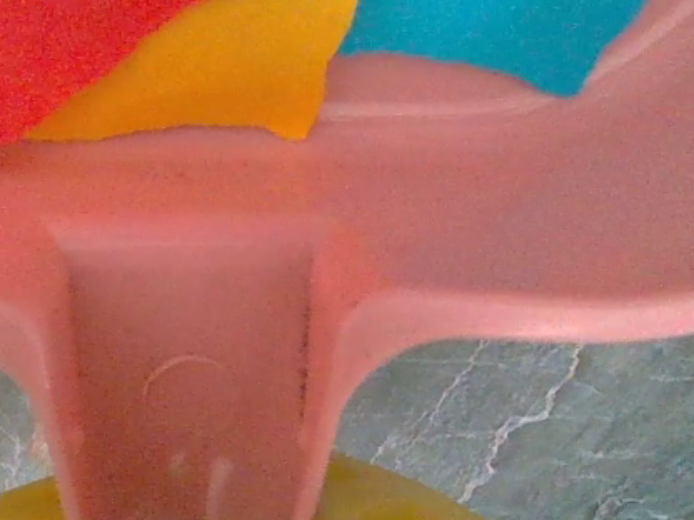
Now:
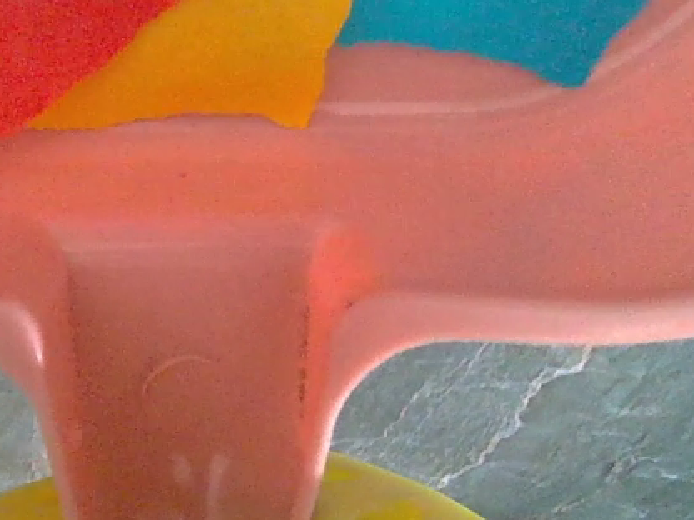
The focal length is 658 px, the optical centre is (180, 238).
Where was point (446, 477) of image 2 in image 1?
out of view
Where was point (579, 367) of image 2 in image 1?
[545, 414]
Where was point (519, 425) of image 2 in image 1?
[492, 472]
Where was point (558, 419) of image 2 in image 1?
[531, 465]
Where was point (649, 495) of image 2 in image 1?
out of view
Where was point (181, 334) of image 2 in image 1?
moved
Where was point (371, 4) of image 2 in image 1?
moved
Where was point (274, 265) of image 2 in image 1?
moved
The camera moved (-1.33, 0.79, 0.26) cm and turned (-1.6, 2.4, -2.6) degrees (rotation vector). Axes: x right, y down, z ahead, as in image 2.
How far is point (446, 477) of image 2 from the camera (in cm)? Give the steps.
Same point in image 1: out of view, so can't triangulate
Depth by eye ~ 13.7 cm
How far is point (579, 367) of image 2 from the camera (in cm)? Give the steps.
Same point in image 1: (545, 414)
Lens distortion: small
Without the rotation = (545, 414) rotated by (1.6, -2.4, 2.6) degrees = (500, 406)
Disparity in x = 500 - 579 = -79 px
Pixels from centre = 500 - 180 = 320 px
Depth = (focal length * move right - pixels from centre * move ahead) / disparity = (658 * (-1.33) - 320 * 0.26) / (-79) = (-875.14 - 83.2) / (-79) = -958.34 / (-79) = 12.1 cm
